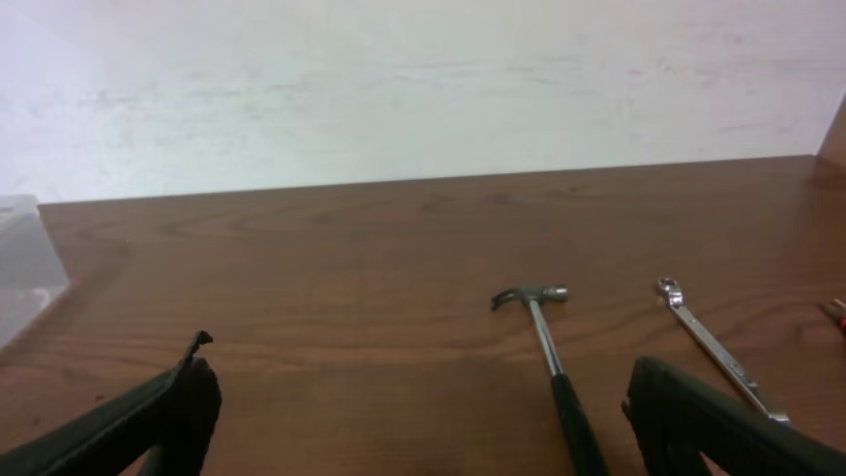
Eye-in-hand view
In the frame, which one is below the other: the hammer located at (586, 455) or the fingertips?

The hammer located at (586, 455).

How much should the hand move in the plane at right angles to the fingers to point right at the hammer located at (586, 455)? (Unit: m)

Right: 0.095 m, then down: 0.144 m.

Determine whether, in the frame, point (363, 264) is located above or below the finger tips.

Above.

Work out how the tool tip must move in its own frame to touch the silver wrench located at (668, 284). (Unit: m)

Right: 0.216 m, then down: 0.122 m, then forward: 0.251 m.

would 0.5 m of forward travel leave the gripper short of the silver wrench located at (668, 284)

Nope.

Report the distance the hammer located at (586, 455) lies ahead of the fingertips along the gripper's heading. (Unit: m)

Roughly 0.098 m.

